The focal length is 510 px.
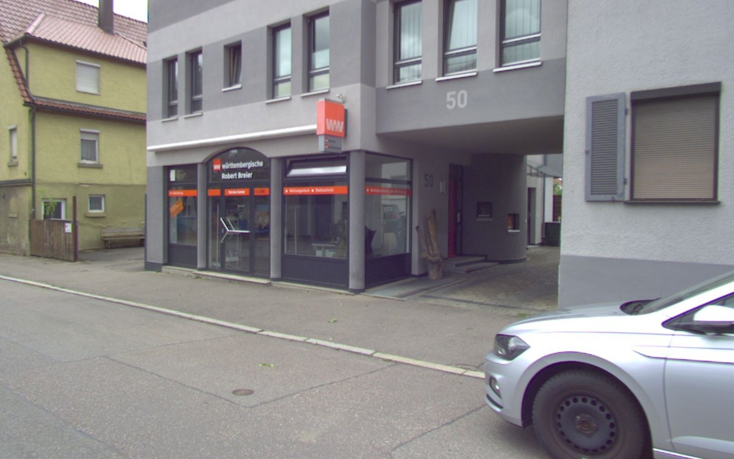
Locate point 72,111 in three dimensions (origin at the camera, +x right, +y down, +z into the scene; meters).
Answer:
(-11.93, -4.67, 19.61)

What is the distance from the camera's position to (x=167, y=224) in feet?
45.1

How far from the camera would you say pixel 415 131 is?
9955mm

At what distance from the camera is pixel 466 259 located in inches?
531

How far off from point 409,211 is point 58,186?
1556 cm

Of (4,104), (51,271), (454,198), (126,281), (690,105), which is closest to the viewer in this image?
(690,105)

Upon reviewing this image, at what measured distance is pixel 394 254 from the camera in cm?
1208

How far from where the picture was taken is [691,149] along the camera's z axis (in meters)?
6.83

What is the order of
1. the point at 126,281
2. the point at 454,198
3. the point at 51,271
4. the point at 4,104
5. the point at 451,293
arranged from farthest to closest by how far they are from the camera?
the point at 4,104
the point at 51,271
the point at 454,198
the point at 126,281
the point at 451,293

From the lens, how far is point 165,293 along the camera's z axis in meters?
10.7

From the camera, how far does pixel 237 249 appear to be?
1510cm

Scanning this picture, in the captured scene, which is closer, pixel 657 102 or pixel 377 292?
pixel 657 102

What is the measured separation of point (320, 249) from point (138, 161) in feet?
42.8

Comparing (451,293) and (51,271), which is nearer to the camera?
(451,293)

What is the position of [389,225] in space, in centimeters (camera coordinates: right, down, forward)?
(57, -11, 1358)

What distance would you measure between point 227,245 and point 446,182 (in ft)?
22.8

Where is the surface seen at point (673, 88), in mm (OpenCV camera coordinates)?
(3863, -1740, 6786)

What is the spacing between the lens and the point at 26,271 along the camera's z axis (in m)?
15.1

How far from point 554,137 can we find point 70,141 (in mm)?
18606

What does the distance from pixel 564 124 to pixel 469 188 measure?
5.03 metres

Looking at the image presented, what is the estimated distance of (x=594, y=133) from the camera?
7.27 meters

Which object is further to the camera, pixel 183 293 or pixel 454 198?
pixel 454 198

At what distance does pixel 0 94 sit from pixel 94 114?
4.21 metres
